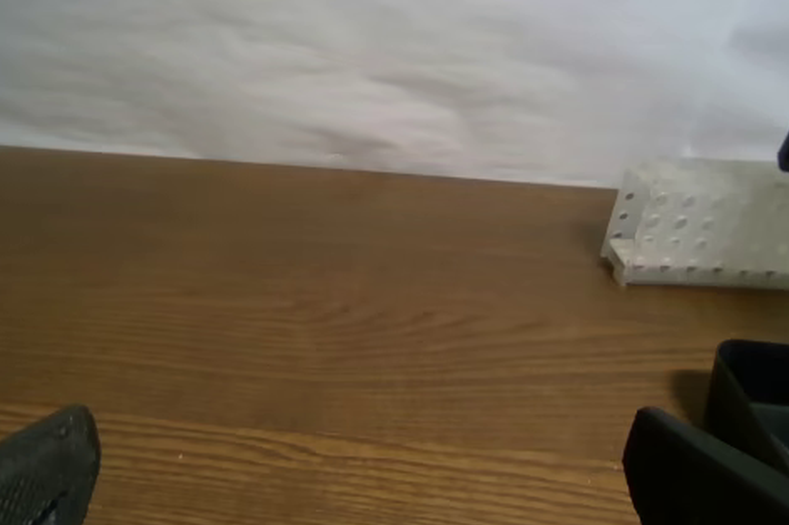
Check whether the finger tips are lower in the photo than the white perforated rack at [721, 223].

yes

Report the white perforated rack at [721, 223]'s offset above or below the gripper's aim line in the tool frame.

103 mm down

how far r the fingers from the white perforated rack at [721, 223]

~438 mm

